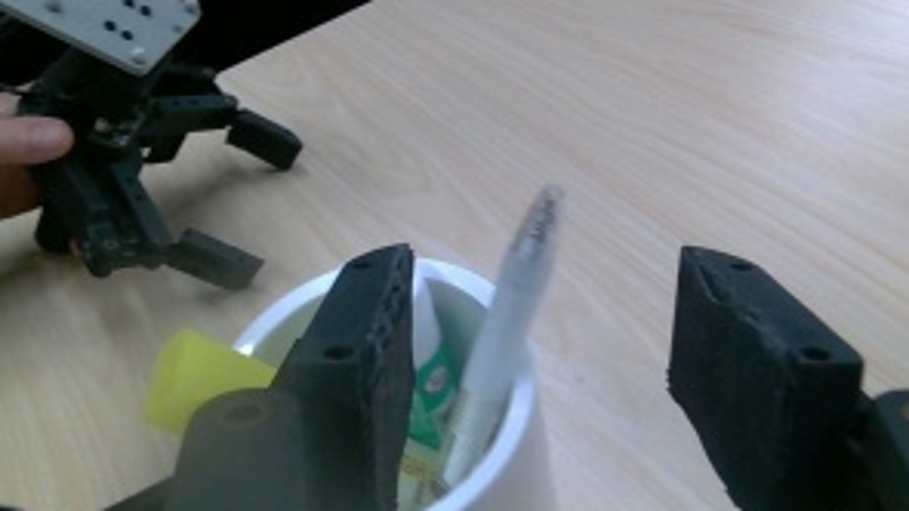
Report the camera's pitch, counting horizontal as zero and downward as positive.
~44°

